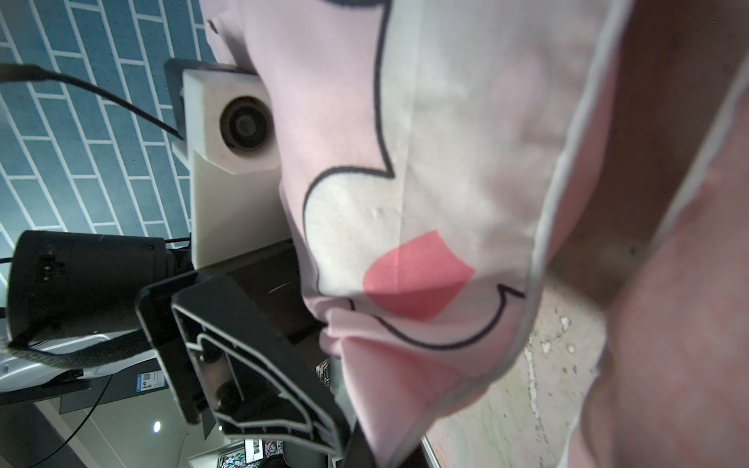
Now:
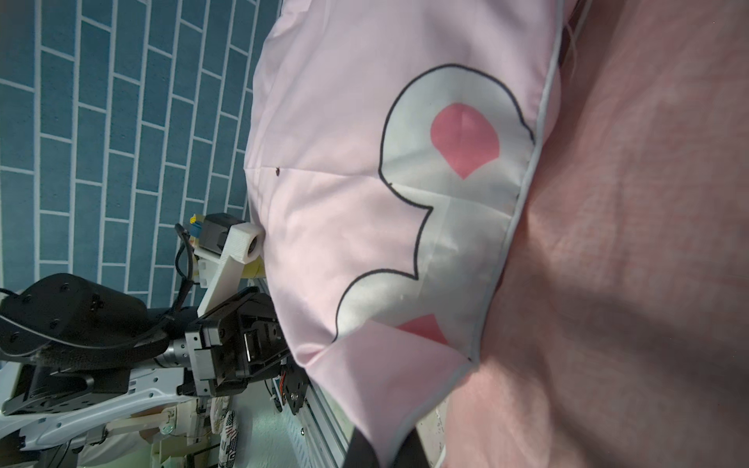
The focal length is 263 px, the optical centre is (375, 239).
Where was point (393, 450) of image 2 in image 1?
on the gripper
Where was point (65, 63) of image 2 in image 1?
[97, 14]
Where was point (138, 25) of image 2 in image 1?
out of view
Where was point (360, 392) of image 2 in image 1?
moved
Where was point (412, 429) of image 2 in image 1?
on the gripper
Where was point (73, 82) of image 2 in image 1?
[110, 35]
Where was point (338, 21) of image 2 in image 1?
out of view
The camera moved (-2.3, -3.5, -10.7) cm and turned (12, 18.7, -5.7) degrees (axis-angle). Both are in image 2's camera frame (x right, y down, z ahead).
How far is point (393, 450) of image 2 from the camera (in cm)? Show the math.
Same point in image 1: it moves with the camera, so can't triangulate
Depth ≈ 6.6 cm
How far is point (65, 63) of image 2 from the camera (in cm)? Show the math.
Same point in image 1: (97, 14)
Lens distortion: small, but non-square pixels can throw off triangulation
Depth ≈ 42.8 cm
